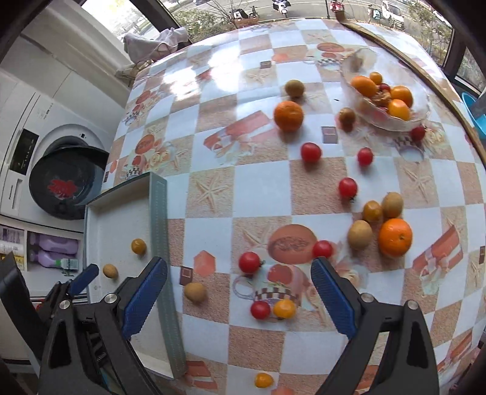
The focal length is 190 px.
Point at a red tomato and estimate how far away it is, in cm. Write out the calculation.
Pixel: (248, 262)
Opposite edges: (238, 262), (260, 262)
Size in the image = 260 - 238 = 22 px
Physical size ≈ 2.2 cm
Distance from the camera = focal length × physical size / size in the image = 190 × 2.2 / 22 = 19.0 cm
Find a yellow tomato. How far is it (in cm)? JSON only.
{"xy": [284, 309], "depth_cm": 15.6}
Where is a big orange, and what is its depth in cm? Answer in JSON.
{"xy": [287, 113], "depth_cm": 18.2}
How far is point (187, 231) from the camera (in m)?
0.229
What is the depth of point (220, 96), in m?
0.261
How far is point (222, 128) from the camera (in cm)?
24.4
